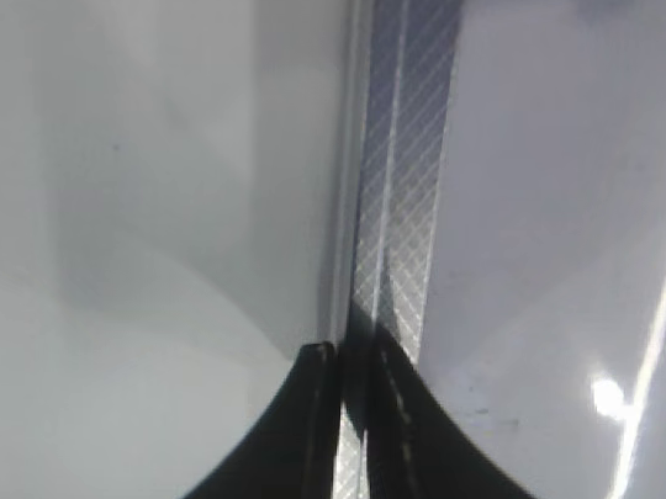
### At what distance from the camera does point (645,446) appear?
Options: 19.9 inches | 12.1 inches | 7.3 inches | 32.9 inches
7.3 inches

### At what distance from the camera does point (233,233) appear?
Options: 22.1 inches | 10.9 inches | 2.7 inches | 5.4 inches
5.4 inches

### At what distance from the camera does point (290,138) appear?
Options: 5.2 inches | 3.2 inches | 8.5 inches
5.2 inches

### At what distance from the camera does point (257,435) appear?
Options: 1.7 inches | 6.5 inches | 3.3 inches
3.3 inches

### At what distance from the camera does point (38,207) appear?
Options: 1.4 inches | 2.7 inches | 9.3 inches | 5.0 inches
5.0 inches

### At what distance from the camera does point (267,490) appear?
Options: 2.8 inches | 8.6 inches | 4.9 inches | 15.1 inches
2.8 inches

